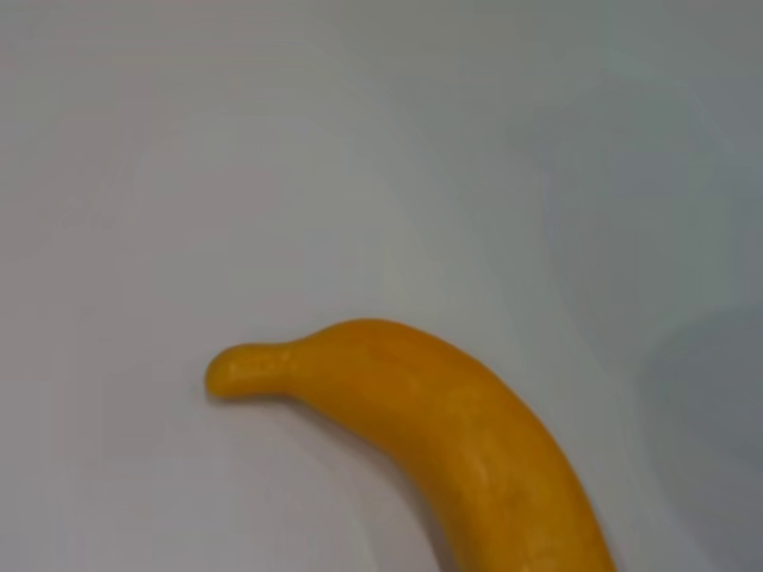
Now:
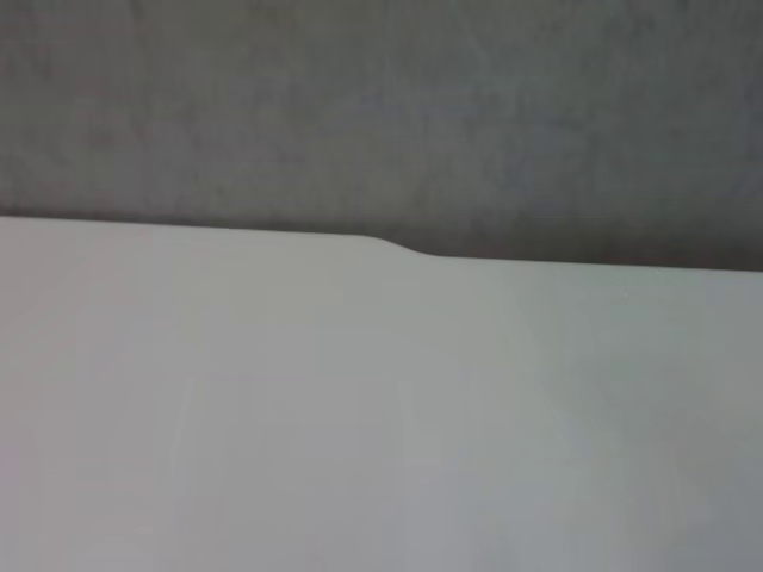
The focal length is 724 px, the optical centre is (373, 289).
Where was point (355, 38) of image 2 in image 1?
out of view
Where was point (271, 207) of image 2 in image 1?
out of view
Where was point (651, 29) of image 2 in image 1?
out of view
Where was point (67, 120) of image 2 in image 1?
out of view
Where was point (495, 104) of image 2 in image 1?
out of view
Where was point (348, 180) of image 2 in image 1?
out of view
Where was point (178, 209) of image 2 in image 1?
out of view
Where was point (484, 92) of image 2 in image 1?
out of view
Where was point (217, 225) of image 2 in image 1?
out of view
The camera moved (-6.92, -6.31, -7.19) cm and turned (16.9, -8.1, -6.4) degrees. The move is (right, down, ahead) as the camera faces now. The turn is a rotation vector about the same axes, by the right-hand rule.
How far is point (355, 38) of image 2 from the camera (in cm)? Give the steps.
In image 1: out of view, so can't triangulate
Estimated depth ~ 47.0 cm
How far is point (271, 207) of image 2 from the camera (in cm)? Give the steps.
In image 1: out of view, so can't triangulate
Estimated depth ~ 55.8 cm
